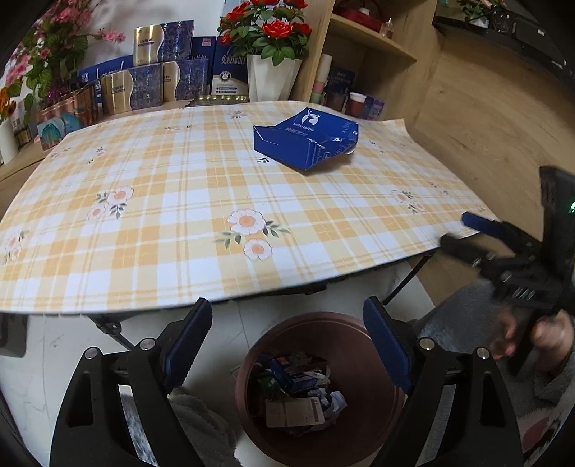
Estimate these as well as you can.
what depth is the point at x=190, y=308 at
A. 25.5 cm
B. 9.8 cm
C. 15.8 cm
C
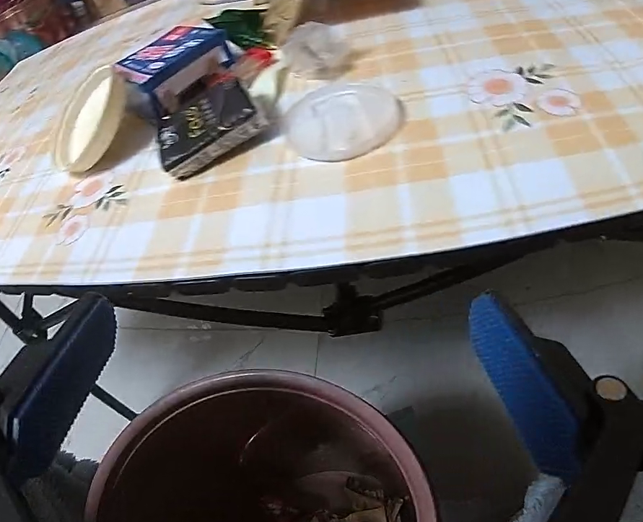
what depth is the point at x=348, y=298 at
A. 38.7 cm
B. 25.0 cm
A
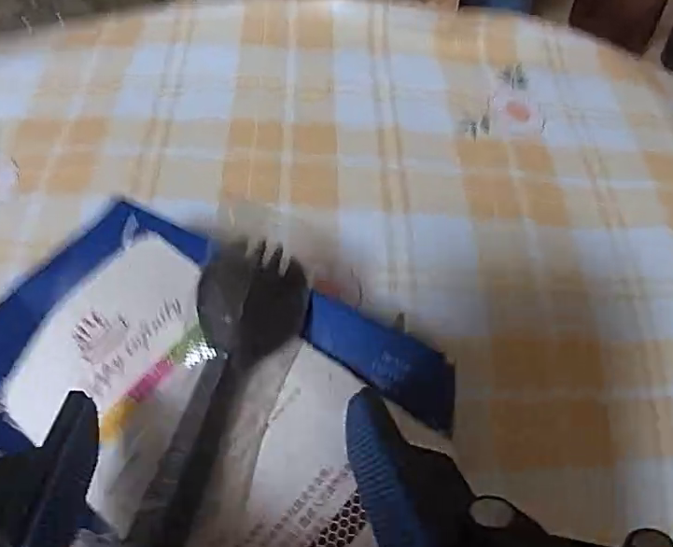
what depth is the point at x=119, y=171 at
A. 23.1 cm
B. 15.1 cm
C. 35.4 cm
A
